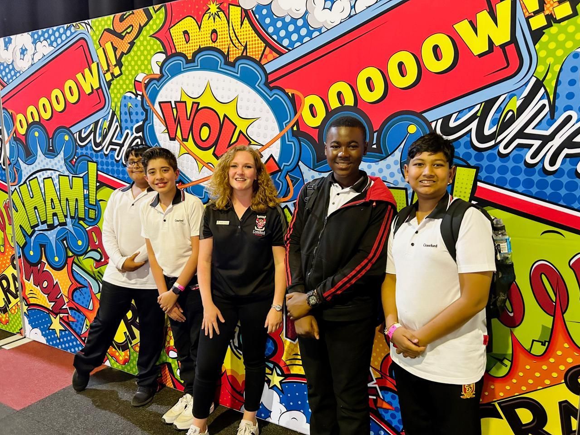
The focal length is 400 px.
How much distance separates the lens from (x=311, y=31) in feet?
6.40

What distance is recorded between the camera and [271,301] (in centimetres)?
206

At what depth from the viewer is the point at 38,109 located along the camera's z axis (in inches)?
116

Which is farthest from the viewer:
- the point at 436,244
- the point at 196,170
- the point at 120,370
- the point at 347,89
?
the point at 120,370

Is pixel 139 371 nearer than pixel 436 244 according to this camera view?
No

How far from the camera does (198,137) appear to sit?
2.37 metres

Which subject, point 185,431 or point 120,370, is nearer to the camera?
point 185,431

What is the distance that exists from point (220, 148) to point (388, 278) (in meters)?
1.22

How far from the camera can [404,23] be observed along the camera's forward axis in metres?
1.77

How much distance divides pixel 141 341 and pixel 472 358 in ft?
6.50

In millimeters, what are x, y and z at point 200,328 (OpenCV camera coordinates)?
(-495, 617, 2203)

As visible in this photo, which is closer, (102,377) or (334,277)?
(334,277)

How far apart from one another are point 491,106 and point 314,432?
1671 mm

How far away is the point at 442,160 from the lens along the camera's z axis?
152 centimetres

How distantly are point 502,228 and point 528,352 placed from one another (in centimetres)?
64

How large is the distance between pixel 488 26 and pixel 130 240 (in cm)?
219

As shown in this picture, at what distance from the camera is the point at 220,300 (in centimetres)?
205

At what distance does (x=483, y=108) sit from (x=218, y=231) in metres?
1.33

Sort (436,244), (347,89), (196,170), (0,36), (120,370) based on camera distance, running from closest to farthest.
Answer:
(436,244) → (347,89) → (196,170) → (120,370) → (0,36)

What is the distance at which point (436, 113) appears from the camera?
5.81ft

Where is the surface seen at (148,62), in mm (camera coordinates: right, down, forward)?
(-872, -957, 2446)

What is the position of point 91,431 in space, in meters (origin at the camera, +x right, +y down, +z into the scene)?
(-1.12, 1.21, 2.24)

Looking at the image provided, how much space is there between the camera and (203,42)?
2250 mm
